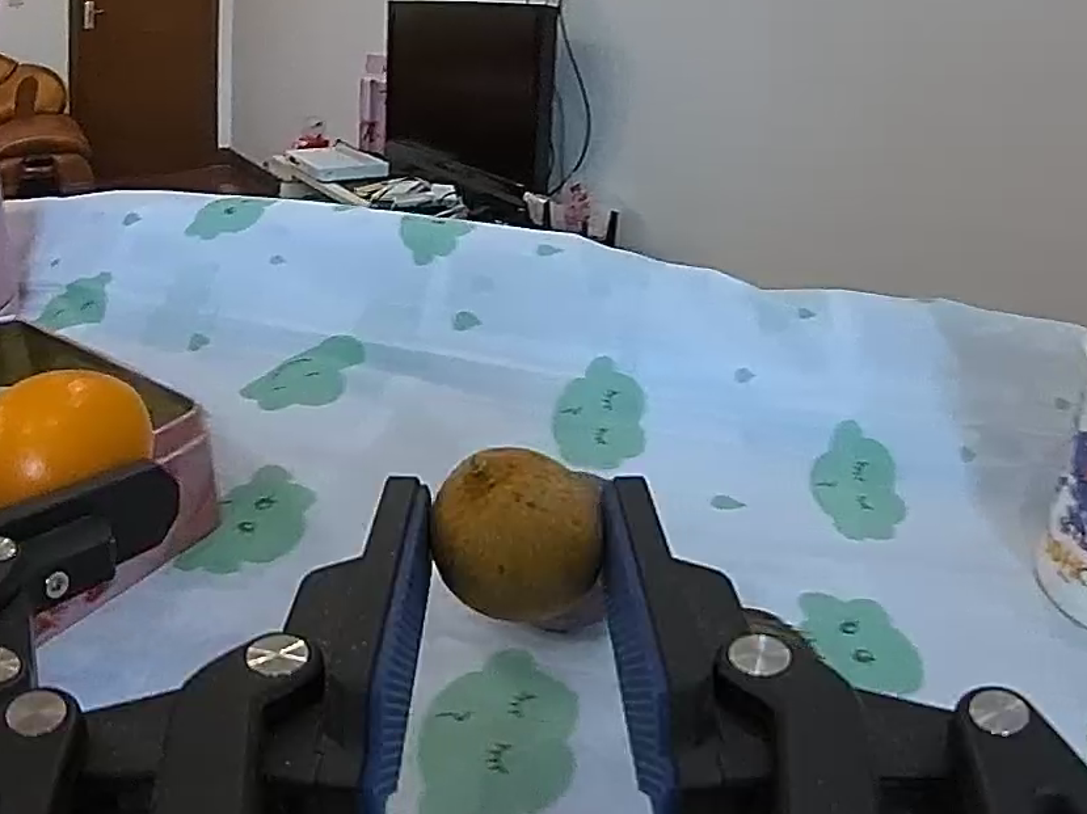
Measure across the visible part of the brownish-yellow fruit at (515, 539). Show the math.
Actual size ~ 2.6 cm
Opposite edges: (514, 623), (518, 447)
Size in pixels = sqrt((518 - 514)**2 + (623 - 447)**2) = 176 px
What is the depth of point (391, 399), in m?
0.375
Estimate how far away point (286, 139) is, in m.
3.502
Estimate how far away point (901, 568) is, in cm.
26.9
